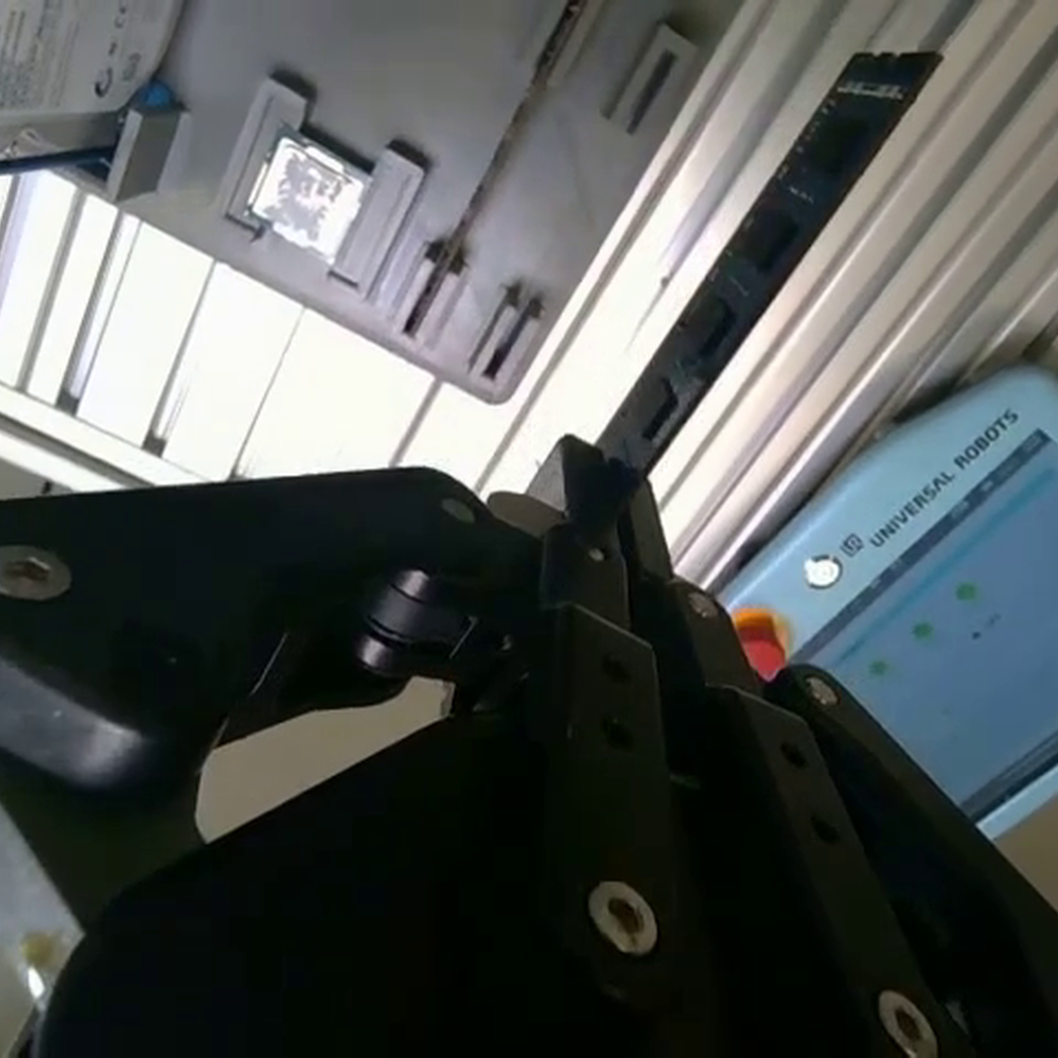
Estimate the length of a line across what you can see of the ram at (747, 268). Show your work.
Physical size ≈ 7.5 cm
Edges: (618, 453), (898, 55)
Size in the image = √((898 - 618)² + (453 - 55)²) = 487 px
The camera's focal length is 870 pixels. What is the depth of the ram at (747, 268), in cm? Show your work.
Distance = focal length · physical size / size in the image = 870 · 7.5 / 487 = 13.4 cm
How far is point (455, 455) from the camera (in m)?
0.40
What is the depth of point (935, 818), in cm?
9.7
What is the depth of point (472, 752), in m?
0.08
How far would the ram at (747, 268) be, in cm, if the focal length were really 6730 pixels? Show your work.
Distance = focal length · physical size / size in the image = 6730 · 7.5 / 487 = 103.6 cm
